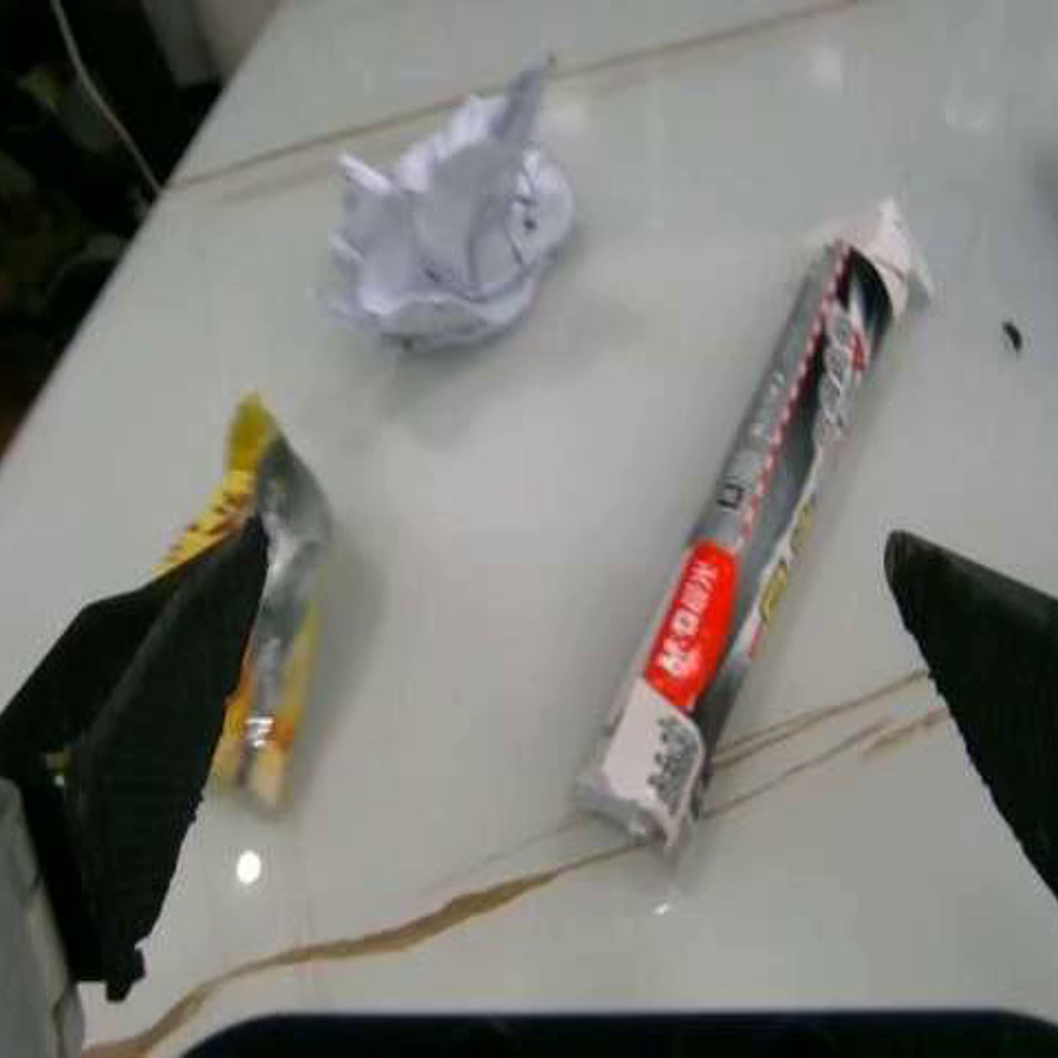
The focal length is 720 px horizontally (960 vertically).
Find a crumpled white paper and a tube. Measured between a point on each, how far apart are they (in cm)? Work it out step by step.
Crumpled white paper: at (452, 210), depth ≈ 29.0 cm
Tube: at (752, 563), depth ≈ 20.8 cm
Gap across the image ≈ 14.0 cm
Depth gap = 29.0 − 20.8 = 8.2 cm
Straight-line distance = √(gap across the image² + depth gap²) = √(14.0² + 8.2²) = 16.2 cm
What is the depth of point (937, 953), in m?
0.172
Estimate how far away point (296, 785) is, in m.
0.233
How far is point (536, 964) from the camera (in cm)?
19.1
